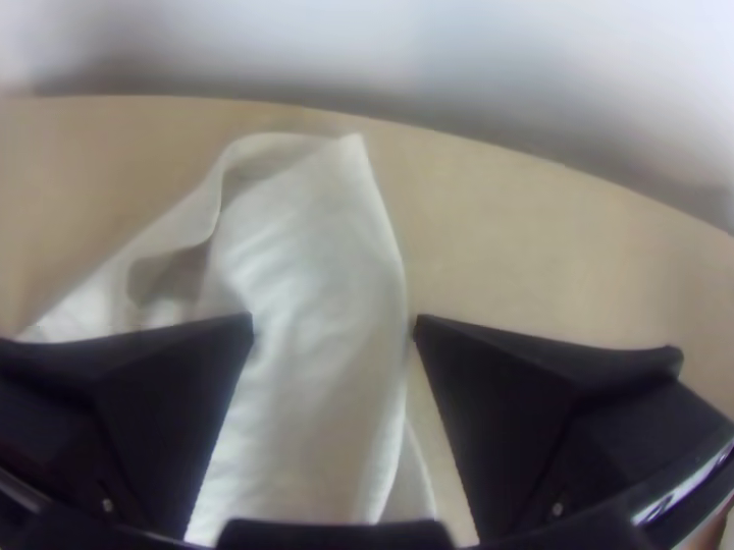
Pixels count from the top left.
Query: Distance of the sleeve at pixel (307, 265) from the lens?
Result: 4.6 inches
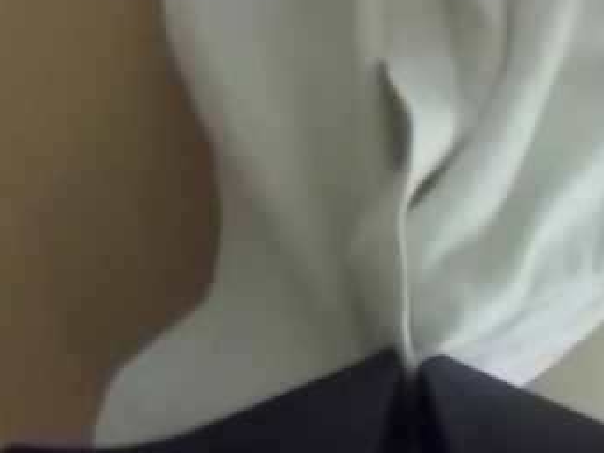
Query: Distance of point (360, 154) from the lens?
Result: 7.2 inches
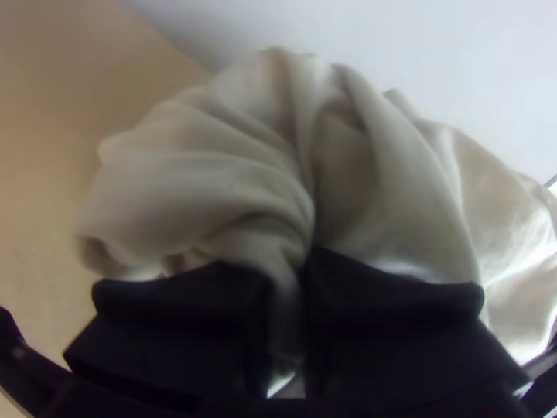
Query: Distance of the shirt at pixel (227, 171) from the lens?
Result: 3.6 inches
